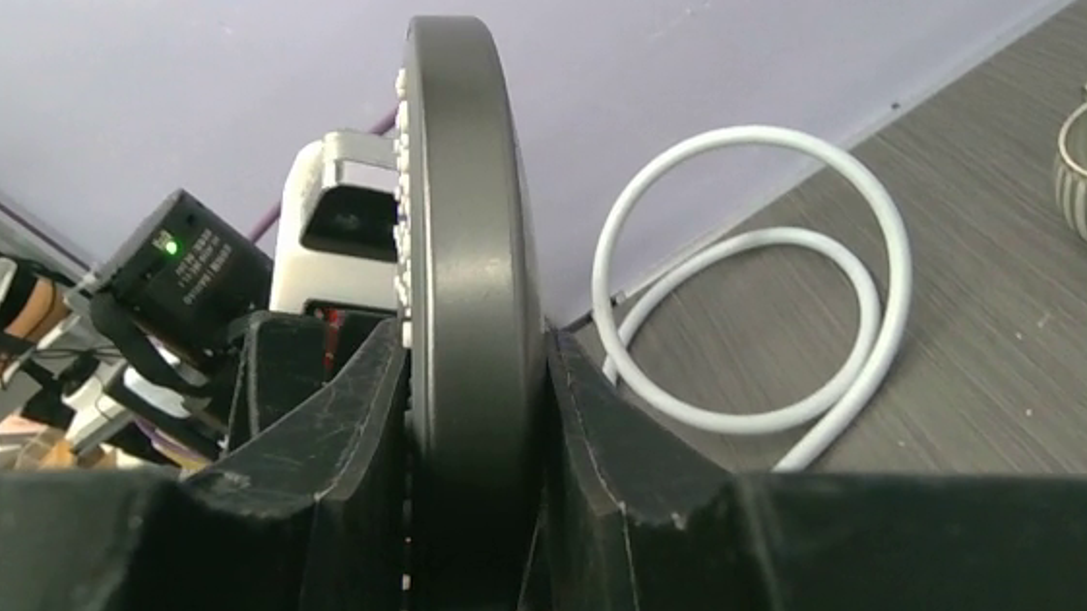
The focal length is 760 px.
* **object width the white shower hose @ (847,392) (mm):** 219
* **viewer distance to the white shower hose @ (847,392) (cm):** 51.5
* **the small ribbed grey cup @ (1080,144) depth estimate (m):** 0.469
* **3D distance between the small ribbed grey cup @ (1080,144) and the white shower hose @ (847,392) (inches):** 8.3
